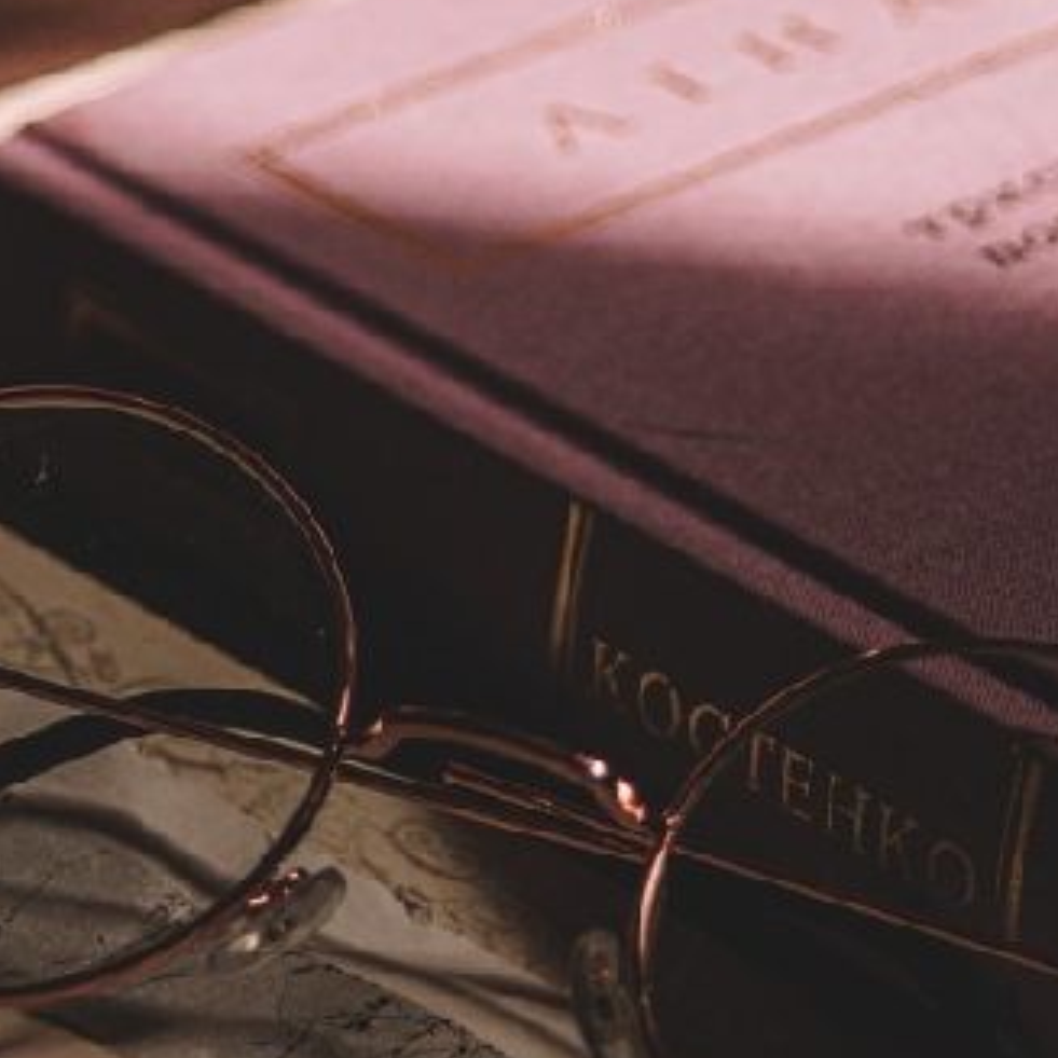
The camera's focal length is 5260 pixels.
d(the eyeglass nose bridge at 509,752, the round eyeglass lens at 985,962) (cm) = 4.0
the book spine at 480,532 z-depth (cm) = 40.6
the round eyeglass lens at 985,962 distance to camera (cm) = 38.0
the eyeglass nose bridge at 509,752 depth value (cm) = 39.2
